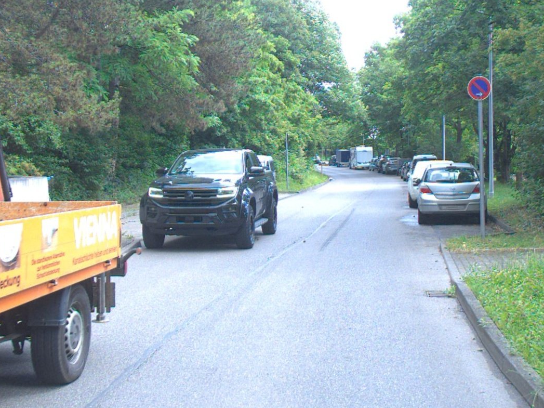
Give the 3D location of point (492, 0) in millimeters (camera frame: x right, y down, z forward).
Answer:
(5453, -4778, 20488)

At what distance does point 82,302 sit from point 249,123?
37920 mm

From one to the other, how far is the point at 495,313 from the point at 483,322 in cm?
15

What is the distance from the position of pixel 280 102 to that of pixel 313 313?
123 ft

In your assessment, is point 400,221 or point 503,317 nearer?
point 503,317

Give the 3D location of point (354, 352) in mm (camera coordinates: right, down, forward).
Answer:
(673, 1159, 6953)

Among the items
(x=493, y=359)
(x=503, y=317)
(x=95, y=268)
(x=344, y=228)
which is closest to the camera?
(x=95, y=268)

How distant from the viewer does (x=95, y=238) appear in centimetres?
608

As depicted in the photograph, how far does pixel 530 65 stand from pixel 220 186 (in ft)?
20.0

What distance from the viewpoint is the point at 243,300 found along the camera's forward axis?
9615 millimetres

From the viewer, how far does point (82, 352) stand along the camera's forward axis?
245 inches

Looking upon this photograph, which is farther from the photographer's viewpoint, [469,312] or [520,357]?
[469,312]

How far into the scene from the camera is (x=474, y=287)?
948 centimetres

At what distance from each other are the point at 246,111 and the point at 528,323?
3795 centimetres

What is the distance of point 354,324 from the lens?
8.12m

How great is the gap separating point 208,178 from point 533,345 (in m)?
9.92

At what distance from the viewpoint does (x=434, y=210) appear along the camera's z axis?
2048 centimetres

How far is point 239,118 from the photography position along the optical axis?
143 feet

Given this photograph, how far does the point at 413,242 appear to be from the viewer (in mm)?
16047

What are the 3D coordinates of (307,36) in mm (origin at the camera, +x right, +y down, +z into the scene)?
(3341, -14791, 77182)

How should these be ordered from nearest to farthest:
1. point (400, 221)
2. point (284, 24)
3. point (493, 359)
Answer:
point (493, 359) < point (400, 221) < point (284, 24)

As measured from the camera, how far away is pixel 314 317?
28.0ft

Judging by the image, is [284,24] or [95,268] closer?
[95,268]
